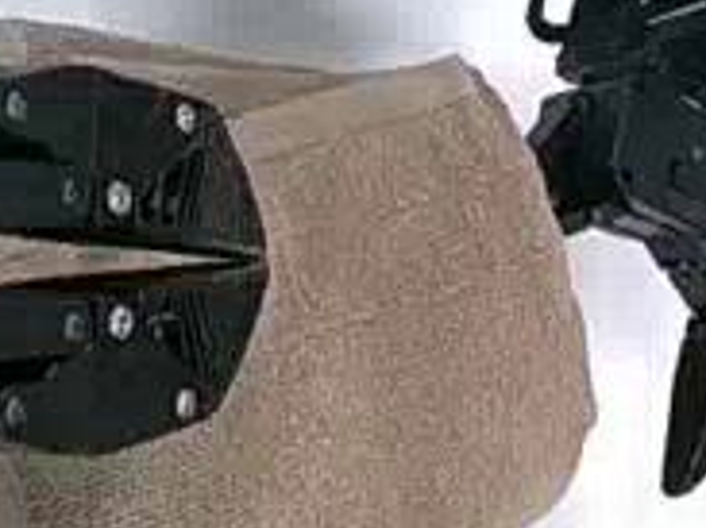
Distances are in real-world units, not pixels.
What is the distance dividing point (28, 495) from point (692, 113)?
0.792 ft

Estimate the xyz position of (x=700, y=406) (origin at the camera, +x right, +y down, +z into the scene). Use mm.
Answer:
(145, 61, 332)

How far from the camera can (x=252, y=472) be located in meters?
0.239

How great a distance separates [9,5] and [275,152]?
11.6 centimetres

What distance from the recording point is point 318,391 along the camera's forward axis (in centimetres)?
24.9

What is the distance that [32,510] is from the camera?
0.718 feet

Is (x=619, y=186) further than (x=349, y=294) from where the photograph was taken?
Yes

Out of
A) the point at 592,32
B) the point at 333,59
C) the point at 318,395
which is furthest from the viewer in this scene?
the point at 333,59

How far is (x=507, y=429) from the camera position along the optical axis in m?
0.269

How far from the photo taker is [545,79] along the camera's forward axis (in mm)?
493

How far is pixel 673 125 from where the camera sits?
292mm

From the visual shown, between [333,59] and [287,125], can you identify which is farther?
[333,59]

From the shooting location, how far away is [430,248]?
0.866 ft

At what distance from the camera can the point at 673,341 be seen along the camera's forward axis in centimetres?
49.1

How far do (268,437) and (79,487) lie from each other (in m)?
0.047

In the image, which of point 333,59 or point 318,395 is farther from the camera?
point 333,59

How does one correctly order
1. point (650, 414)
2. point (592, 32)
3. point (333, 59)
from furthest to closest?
1. point (650, 414)
2. point (333, 59)
3. point (592, 32)

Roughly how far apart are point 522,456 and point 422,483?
0.119 feet

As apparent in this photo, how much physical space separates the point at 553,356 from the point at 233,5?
201 mm

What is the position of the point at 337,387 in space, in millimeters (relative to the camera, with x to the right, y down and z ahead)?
(-3, 36, 251)

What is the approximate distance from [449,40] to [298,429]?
10.68 inches

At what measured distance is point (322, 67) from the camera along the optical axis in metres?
0.384

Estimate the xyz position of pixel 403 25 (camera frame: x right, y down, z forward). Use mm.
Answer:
(26, -121, 428)
